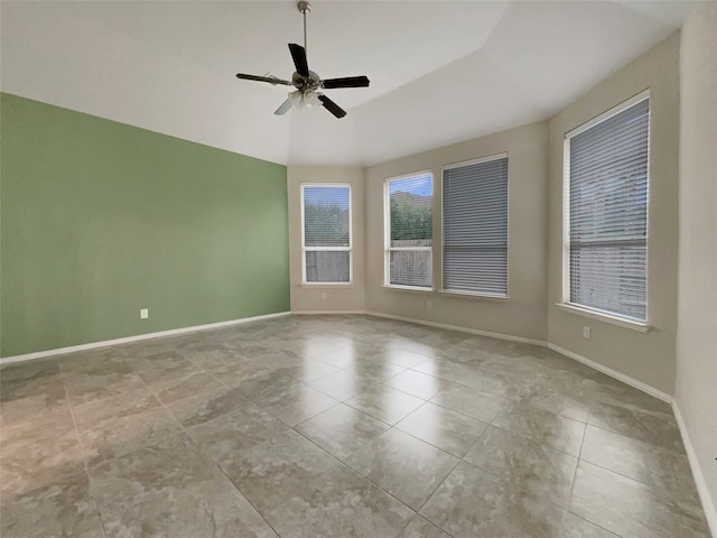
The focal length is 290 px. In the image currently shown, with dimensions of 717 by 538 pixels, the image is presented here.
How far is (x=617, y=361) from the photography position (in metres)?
2.68

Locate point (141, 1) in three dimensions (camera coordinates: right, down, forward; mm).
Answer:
(-1858, -2291, 2449)

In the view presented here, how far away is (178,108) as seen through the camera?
3.81 metres

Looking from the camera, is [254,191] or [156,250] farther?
[254,191]

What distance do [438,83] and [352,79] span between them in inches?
64.4

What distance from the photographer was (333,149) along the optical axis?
505 centimetres

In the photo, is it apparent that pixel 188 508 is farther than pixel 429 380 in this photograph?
No

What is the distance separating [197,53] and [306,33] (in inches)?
49.5

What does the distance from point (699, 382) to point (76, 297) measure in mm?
5741

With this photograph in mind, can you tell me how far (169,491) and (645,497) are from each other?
2352 mm

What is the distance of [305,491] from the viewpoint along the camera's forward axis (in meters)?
1.44

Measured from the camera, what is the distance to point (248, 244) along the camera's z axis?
5086 mm

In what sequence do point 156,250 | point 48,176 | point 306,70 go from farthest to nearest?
point 156,250
point 48,176
point 306,70

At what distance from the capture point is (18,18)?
8.39 ft

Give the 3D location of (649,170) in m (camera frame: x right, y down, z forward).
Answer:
(2.40, -0.81, 2.36)

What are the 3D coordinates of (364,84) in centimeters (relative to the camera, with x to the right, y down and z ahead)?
(5, -160, 248)

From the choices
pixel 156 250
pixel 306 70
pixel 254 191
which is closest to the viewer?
pixel 306 70

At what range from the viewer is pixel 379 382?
105 inches

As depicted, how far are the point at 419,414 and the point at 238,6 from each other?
3.71 meters

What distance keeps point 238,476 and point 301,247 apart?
4.41 metres

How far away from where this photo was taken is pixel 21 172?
3.17m

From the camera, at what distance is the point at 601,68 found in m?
2.66

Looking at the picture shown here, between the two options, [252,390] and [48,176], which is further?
[48,176]
